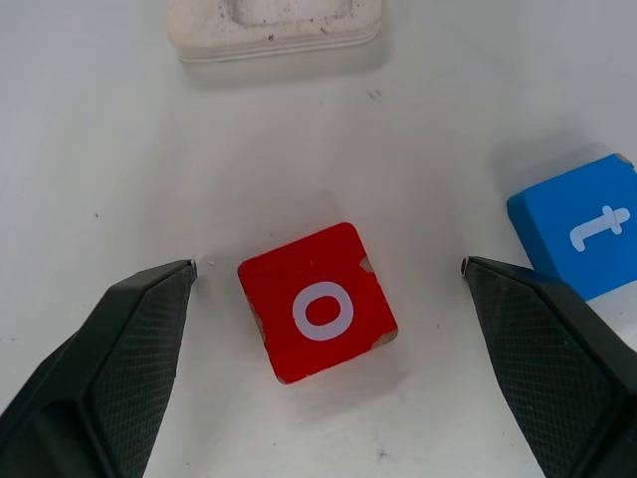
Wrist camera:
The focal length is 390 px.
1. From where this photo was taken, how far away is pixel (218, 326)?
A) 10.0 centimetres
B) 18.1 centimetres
A
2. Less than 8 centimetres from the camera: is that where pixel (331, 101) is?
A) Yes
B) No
B
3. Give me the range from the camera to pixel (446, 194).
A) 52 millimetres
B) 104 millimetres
B
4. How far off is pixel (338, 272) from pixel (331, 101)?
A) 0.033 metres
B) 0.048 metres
B
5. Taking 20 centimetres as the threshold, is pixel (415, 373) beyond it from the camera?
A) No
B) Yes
A
